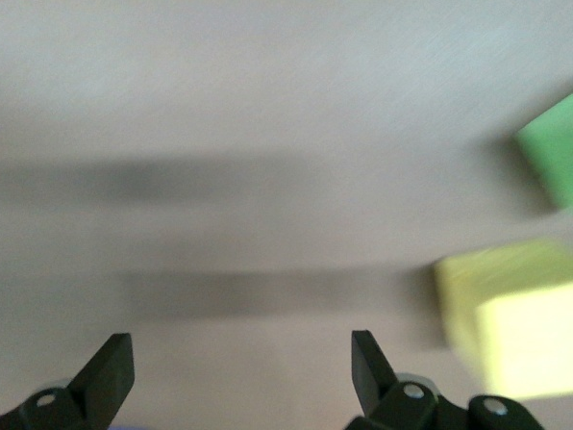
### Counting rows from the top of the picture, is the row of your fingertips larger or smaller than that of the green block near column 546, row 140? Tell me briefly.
The row number is larger for the fingertips.

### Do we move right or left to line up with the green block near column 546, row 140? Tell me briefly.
Hmm, right.

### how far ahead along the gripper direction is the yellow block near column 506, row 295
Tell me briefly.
0.025 m ahead.

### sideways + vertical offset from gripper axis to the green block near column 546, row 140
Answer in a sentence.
Aligning the claw with the green block near column 546, row 140 in the gripper's own frame takes 0.169 m to the right and 0.088 m up.

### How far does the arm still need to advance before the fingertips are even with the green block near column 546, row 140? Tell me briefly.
About 0.053 m.

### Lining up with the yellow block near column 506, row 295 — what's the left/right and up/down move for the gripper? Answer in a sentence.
Jog 0.134 m to the right and 0.008 m up.

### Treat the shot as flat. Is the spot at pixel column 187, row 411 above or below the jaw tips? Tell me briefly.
The spot at pixel column 187, row 411 appears below the jaw tips in the shot.

